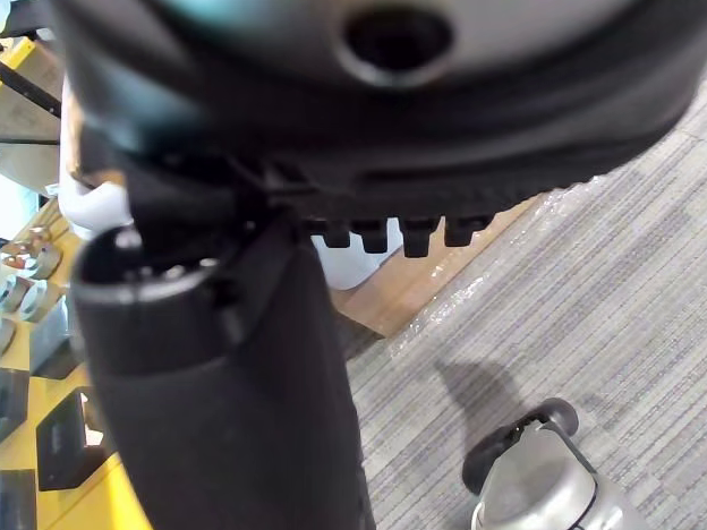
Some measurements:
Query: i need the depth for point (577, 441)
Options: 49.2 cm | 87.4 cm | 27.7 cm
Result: 49.2 cm
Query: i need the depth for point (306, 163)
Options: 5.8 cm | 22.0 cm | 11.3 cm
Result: 5.8 cm
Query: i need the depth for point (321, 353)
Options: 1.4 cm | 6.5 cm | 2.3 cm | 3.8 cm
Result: 6.5 cm
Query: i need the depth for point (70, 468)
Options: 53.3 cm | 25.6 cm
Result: 53.3 cm
